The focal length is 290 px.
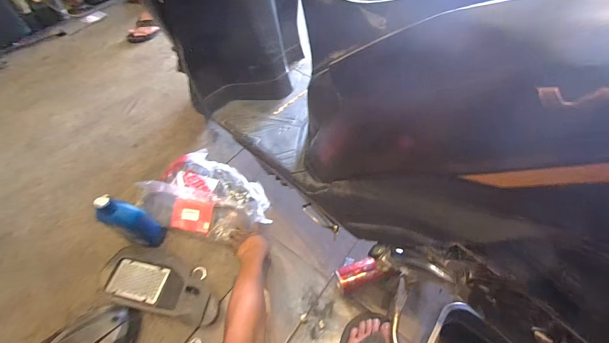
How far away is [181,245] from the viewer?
34.59 inches

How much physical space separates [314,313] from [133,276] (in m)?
0.517

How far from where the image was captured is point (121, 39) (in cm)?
202.1

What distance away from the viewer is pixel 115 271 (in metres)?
0.826

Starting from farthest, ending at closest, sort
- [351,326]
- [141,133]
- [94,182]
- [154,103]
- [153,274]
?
[154,103], [141,133], [94,182], [153,274], [351,326]

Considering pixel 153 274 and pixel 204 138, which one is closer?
pixel 153 274

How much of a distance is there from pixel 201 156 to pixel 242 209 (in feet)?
0.936

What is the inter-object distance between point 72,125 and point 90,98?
0.194 meters

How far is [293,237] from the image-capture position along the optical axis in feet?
2.996

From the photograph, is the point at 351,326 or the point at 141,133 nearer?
the point at 351,326

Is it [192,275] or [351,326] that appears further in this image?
[192,275]

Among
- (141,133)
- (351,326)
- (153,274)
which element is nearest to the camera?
(351,326)

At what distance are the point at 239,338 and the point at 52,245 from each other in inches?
33.86

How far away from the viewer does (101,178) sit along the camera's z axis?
3.549 feet

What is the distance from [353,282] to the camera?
2.442 ft

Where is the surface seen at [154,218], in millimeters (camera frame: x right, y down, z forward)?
(-466, 145, 908)

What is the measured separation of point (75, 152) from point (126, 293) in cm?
65.4

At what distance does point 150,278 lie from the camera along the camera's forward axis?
818mm

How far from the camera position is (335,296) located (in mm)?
795

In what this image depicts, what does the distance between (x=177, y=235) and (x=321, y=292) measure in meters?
0.470

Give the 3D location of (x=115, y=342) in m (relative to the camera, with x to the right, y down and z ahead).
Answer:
(-0.451, 0.408, 0.699)

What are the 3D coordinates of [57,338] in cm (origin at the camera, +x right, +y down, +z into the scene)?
(-59.5, 40.3, 71.0)

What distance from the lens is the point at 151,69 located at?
148.8 centimetres
